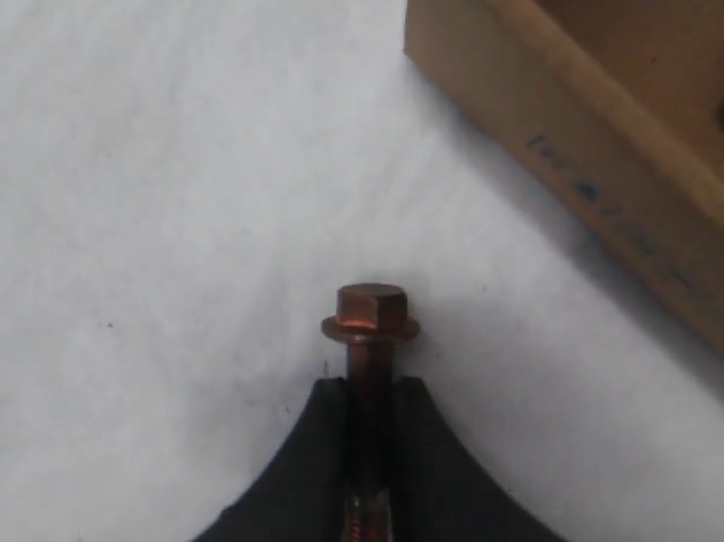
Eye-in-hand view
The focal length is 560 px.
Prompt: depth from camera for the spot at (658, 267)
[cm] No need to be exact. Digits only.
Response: 11

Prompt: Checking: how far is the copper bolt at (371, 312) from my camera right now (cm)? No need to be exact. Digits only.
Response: 10

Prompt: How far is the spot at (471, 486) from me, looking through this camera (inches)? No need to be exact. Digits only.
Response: 3

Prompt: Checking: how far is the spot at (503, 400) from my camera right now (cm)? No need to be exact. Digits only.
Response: 13

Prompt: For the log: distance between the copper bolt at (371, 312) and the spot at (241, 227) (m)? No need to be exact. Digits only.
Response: 0.04

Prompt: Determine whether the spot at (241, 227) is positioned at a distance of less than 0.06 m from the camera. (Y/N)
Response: N

